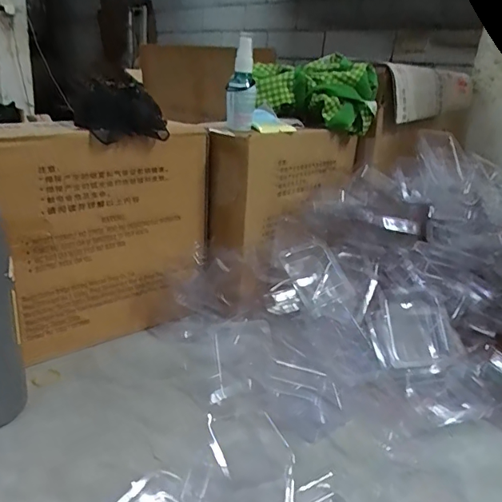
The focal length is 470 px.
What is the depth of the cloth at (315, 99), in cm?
74.9
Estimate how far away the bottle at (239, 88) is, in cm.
62.4
